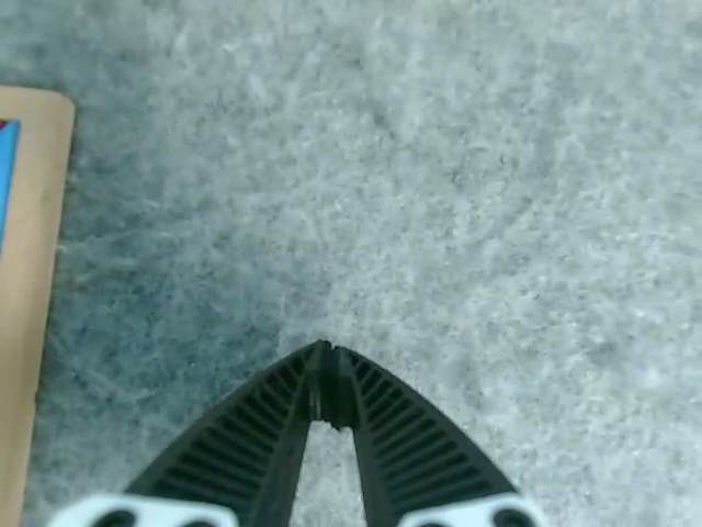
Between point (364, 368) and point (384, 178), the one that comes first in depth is point (364, 368).
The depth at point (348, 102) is 14 cm.
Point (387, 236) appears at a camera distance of 14 cm.
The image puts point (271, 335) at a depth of 14 cm.
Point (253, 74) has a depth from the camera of 14 cm.
